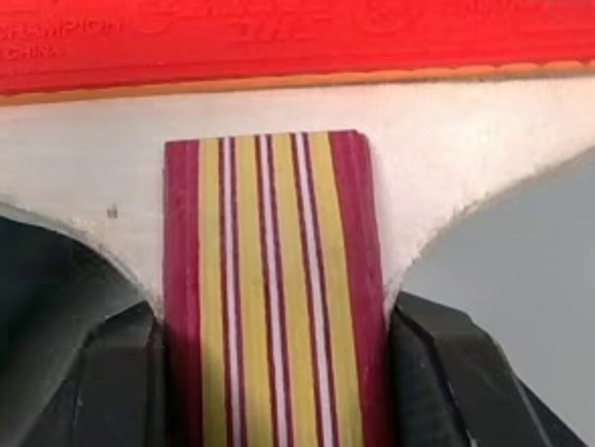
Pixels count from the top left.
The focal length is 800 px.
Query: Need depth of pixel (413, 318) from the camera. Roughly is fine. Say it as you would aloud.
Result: Nine centimetres.
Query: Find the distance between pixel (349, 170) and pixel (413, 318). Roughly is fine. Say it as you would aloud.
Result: Two centimetres.
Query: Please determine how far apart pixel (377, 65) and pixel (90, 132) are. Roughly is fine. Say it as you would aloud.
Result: Four centimetres.
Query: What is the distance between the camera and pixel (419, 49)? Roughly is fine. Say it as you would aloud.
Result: Eleven centimetres.
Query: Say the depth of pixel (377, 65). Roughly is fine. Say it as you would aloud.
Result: Ten centimetres.
